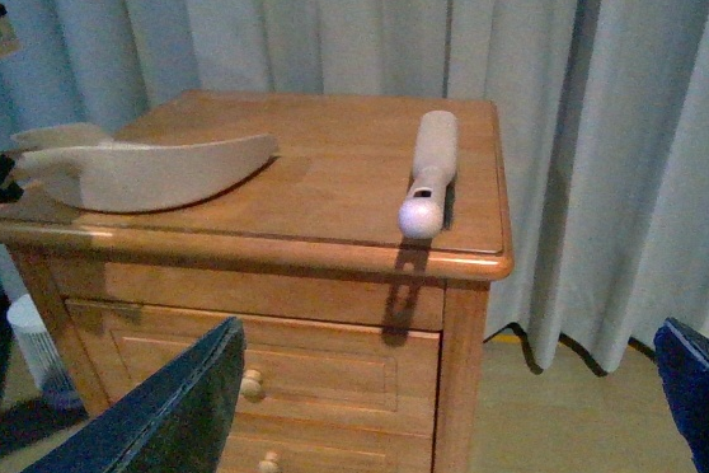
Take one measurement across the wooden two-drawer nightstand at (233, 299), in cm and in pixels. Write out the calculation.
True size: about 43.4 cm
Edges: (29, 290), (484, 312)
Size in pixels = sqrt((484 - 29)^2 + (312 - 290)^2) = 456 px
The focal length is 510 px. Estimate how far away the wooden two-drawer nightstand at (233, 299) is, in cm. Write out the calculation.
Distance from the camera = focal length * true size / size in pixels = 510 * 43.4 / 456 = 48.5 cm
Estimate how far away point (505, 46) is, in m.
0.71
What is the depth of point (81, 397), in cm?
56.9
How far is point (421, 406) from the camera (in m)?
0.51
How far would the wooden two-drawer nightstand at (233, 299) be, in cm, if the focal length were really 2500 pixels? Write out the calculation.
Distance from the camera = focal length * true size / size in pixels = 2500 * 43.4 / 456 = 237.9 cm
